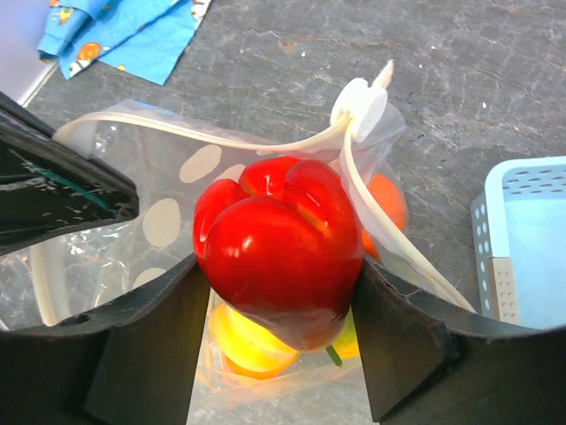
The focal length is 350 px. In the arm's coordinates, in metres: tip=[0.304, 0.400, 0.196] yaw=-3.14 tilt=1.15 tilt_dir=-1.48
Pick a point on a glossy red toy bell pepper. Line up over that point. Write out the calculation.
Glossy red toy bell pepper: pixel (274, 230)
Going straight down, the gripper lands at: (278, 252)
Offset right in the picture: about 0.008 m
Offset up in the picture: about 0.000 m
Picture right, in the arm's axes = (cos(yaw), sin(yaw)) = (cos(-3.14), sin(-3.14)) = (-1.000, -0.002)
Picture up, in the arm's axes = (-sin(yaw), cos(yaw)) = (0.002, -1.000)
Move = offset right * picture right + offset up * picture up = 0.008 * (-1.000, -0.002) + 0.000 * (0.002, -1.000) = (-0.008, 0.000) m
Target = tip + move = (0.304, 0.400) + (-0.008, 0.000) = (0.296, 0.400) m
Length of the move = sqrt((-0.008)^2 + 0.000^2) = 0.008 m
Lined up before moving (within 0.02 m)? 0.008 < 0.02, so yes
